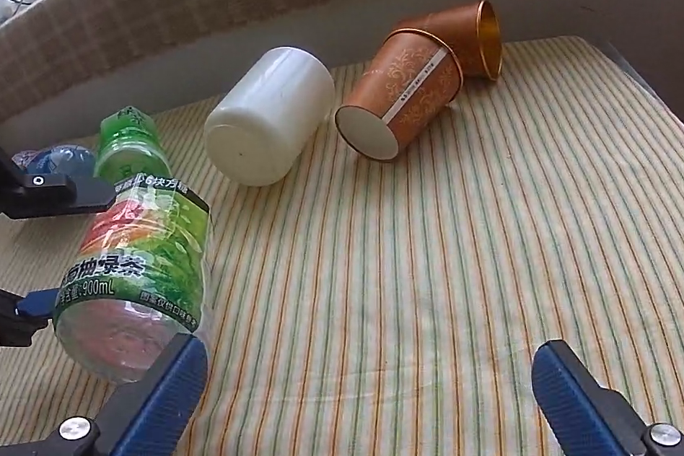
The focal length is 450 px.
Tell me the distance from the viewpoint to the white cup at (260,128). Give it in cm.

28.6

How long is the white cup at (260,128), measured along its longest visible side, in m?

0.114

